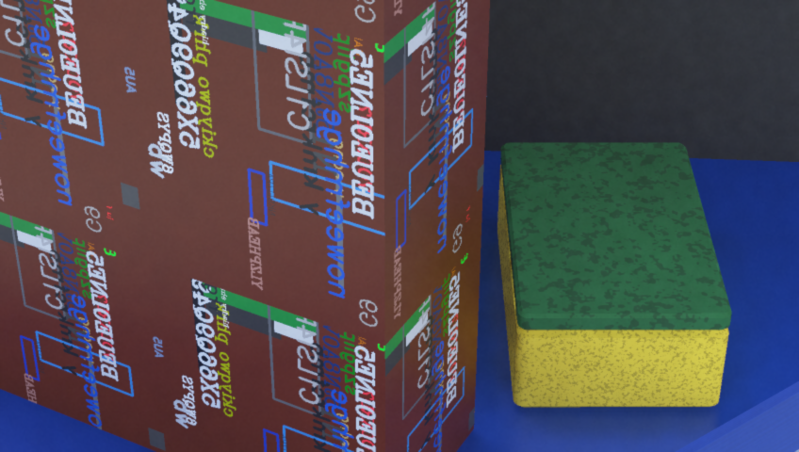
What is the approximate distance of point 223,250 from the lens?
409 mm

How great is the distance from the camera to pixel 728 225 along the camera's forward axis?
0.560 metres

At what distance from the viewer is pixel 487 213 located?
566 millimetres

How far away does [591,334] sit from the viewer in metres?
0.466

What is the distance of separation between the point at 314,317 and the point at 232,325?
0.028m

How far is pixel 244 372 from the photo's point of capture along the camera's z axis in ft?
1.407

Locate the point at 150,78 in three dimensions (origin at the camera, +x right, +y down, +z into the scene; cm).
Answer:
(-5.9, -3.5, 39.1)

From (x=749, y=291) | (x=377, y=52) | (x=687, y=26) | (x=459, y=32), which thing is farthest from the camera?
(x=687, y=26)

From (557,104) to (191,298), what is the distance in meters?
0.205

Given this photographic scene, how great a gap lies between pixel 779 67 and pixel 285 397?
0.786 ft

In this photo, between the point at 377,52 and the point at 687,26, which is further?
the point at 687,26

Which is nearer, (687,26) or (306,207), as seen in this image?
(306,207)

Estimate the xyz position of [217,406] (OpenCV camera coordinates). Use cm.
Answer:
(-4.9, 4.8, 44.2)

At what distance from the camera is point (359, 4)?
349 millimetres

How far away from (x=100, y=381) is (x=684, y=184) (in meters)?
0.191

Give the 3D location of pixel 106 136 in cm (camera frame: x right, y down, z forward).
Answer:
(-7.3, -2.2, 40.9)

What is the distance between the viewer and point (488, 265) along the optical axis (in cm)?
54.1

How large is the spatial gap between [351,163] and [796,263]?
22.2cm

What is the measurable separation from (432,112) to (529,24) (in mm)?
193

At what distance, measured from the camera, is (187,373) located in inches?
17.36

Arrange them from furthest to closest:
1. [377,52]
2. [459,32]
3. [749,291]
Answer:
[749,291] > [459,32] > [377,52]

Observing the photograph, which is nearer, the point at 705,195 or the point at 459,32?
the point at 459,32

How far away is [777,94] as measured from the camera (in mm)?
578
